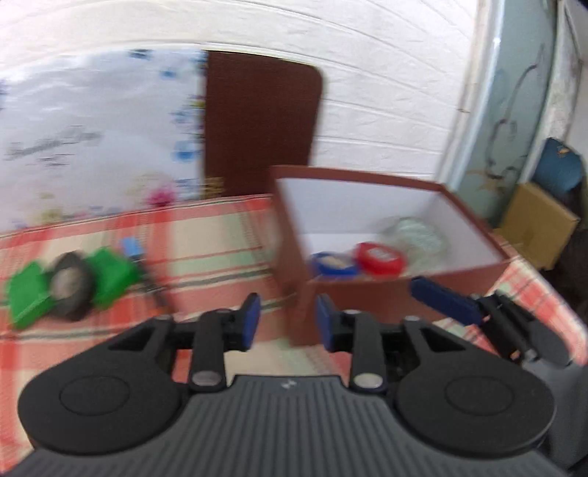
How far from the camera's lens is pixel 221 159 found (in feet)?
1.346

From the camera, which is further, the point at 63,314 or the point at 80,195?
the point at 80,195

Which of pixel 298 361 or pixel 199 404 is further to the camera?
pixel 298 361

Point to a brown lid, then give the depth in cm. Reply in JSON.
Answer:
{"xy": [261, 125], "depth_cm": 40.7}

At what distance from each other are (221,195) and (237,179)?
37mm

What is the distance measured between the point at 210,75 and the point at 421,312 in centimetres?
40.1

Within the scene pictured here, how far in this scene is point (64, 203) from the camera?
31.9cm

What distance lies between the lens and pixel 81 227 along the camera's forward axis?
0.317 m

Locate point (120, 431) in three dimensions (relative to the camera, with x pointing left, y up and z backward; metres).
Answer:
(0.034, -0.041, -0.038)

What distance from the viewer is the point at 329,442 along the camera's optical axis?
42mm

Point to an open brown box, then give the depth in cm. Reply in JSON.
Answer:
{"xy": [371, 294], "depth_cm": 20.3}

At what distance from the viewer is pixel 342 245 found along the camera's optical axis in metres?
0.384

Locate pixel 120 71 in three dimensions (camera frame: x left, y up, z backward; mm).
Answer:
(218, 218, -265)

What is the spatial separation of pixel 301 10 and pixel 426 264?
0.434 meters

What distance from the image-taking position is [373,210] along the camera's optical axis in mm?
387

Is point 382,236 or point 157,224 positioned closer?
point 157,224

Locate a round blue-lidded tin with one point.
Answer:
(332,262)

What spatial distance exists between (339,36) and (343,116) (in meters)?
0.161

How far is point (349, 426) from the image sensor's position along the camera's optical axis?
1.80 inches

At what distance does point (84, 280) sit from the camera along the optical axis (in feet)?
0.700

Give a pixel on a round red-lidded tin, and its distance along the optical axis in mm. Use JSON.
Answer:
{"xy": [380, 257], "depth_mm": 326}
